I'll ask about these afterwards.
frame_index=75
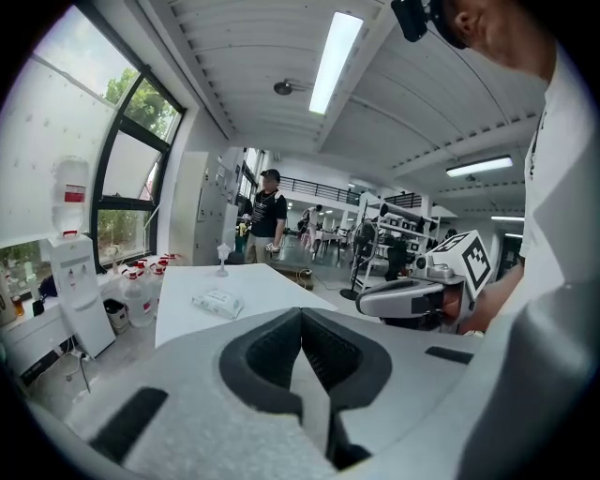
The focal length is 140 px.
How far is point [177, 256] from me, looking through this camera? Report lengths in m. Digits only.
1.49
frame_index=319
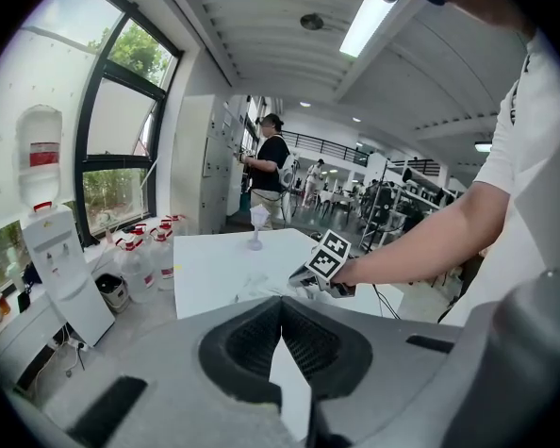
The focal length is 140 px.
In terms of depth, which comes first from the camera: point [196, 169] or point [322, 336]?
point [322, 336]
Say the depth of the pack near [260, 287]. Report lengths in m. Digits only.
0.34
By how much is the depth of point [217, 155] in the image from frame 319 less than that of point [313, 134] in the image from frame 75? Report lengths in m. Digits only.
0.84
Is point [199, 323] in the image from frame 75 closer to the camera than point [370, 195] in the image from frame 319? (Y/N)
Y
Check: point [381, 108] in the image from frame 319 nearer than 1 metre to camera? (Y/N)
N
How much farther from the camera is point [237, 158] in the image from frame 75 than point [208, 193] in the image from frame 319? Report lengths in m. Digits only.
1.72
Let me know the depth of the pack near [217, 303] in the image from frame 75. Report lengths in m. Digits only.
0.45
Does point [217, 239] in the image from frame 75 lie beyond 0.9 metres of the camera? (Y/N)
Y
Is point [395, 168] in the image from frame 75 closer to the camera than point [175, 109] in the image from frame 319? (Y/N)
N
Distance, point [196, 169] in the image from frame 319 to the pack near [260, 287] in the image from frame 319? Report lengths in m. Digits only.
1.52
